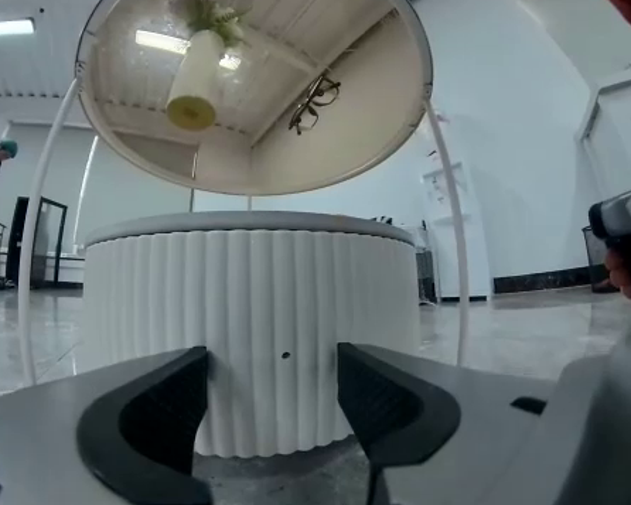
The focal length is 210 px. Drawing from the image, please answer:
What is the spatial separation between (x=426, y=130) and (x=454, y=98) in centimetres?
46.0

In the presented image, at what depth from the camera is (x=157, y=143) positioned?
29.5 cm

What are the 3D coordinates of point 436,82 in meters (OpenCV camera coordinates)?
(0.987, -1.270, 1.305)

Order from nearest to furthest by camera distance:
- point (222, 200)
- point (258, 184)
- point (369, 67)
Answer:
point (369, 67) < point (258, 184) < point (222, 200)

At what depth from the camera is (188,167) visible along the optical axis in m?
0.397

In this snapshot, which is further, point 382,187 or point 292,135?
point 382,187

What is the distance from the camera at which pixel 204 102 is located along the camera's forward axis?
0.792 ft

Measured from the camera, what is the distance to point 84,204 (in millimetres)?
1811

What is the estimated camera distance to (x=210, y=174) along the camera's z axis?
1.463ft

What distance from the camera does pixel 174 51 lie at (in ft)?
0.493

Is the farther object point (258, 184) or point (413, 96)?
point (258, 184)

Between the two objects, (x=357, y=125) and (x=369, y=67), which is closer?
(x=369, y=67)

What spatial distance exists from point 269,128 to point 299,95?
8.8 cm

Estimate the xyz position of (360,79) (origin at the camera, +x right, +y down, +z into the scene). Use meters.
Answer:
(0.072, -0.240, 0.252)

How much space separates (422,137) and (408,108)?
1209 mm

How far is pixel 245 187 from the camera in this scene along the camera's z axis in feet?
1.733

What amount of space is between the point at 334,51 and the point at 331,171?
293 mm

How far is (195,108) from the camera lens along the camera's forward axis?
0.814 ft

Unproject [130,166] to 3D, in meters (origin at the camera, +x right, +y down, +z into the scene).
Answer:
(-2.650, -1.265, 2.255)

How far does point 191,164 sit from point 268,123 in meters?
0.200

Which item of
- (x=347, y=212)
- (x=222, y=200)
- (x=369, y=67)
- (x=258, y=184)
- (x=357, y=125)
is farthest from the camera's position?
(x=222, y=200)

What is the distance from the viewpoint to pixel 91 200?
1.880m

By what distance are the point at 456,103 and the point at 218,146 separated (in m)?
1.711
